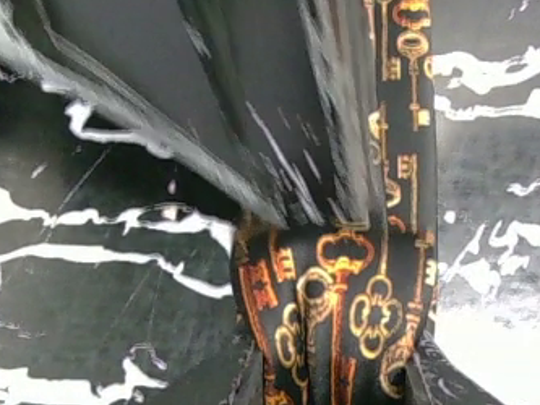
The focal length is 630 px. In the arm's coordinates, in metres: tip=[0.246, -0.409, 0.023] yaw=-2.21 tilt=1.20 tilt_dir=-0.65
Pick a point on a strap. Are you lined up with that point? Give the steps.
Strap: at (393, 98)
Spot straight below the gripper: (342, 330)
Gap right in the image ≈ 0.011 m
Gap up in the image ≈ 0.043 m
Image right, in the arm's axes = (cos(yaw), sin(yaw)) = (cos(-2.21), sin(-2.21)) = (-0.597, -0.803)
Image up, in the arm's axes = (-sin(yaw), cos(yaw)) = (0.803, -0.597)
Move = gap right × image right + gap up × image up = 0.011 × (-0.597, -0.803) + 0.043 × (0.803, -0.597) = (0.028, -0.035) m
New position = tip + move = (0.246, -0.409) + (0.028, -0.035) = (0.274, -0.444) m
Distance to move = √(0.028² + (-0.035)²) = 0.045 m
Lined up (within 0.02 m)? 0.045 ≥ 0.02, so no
